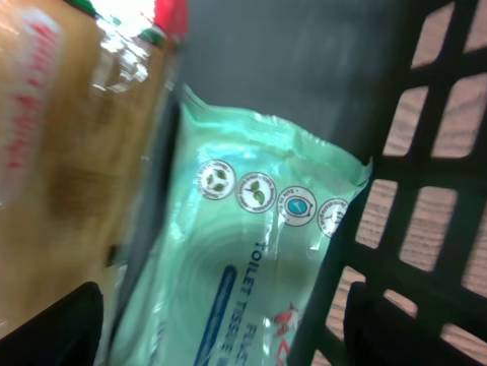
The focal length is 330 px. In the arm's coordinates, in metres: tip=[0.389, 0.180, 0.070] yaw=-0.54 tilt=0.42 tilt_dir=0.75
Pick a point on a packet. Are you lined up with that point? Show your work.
Packet: at (268, 183)
Spot straight below the gripper: (208, 279)
Offset right in the picture ~ 0.021 m
Offset up in the picture ~ 0.033 m
Picture right, in the arm's axes = (cos(yaw), sin(yaw)) = (cos(-0.54), sin(-0.54)) = (0.858, -0.514)
Picture up, in the arm's axes = (-sin(yaw), cos(yaw)) = (0.514, 0.858)
Move = offset right * picture right + offset up * picture up = 0.021 * (0.858, -0.514) + 0.033 * (0.514, 0.858) = (0.035, 0.018) m
Target = tip + move = (0.389, 0.180) + (0.035, 0.018) = (0.424, 0.198) m
Distance to move = sqrt(0.035**2 + 0.018**2) = 0.039 m
Lined up (within 0.02 m)? 0.039 >= 0.02, so no
